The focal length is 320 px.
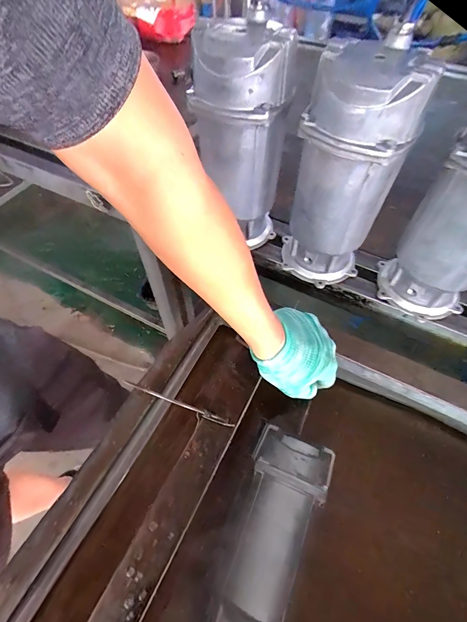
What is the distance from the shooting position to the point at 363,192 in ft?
1.25

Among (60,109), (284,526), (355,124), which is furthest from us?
(284,526)

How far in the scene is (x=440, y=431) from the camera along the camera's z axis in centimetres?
48.2

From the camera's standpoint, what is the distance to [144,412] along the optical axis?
425mm

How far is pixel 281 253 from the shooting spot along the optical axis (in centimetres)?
57.0

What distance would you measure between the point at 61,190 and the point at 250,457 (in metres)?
0.73

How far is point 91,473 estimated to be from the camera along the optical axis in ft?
1.21

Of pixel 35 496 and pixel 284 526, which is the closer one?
pixel 284 526

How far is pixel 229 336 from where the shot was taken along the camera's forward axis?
1.894ft

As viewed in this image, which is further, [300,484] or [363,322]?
[363,322]

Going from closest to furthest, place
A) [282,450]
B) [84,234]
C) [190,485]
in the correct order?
[190,485] → [282,450] → [84,234]

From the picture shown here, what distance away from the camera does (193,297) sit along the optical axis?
1.00 meters

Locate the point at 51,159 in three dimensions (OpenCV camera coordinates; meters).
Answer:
(-0.421, -0.350, 0.727)

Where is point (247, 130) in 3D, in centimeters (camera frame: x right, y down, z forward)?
(1.8, -22.7, 39.7)

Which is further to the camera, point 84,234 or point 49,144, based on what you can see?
point 84,234

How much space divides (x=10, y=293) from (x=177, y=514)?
4.831 ft

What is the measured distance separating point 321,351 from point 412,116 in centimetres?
26.4

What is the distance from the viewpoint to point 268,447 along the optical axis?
0.48 metres

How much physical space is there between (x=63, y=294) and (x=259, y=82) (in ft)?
4.56

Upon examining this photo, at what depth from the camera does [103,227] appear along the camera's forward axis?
165.2cm

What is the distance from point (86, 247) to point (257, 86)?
1.51 meters

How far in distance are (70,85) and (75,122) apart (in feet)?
0.06

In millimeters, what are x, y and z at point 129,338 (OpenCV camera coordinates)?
(-484, 130, 1468)
